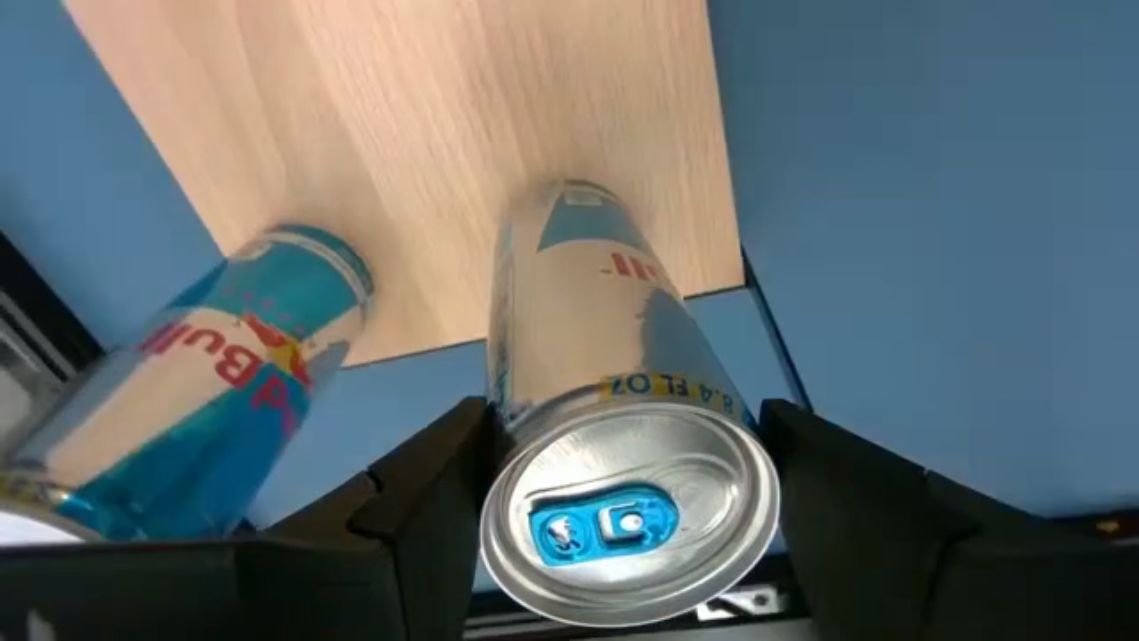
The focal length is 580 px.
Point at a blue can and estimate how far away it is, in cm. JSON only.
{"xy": [145, 463], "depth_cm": 12.5}
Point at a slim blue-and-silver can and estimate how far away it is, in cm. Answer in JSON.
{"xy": [630, 510], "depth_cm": 9.3}
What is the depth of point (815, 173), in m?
0.24
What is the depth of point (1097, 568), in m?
0.04
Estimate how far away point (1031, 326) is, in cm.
26.5
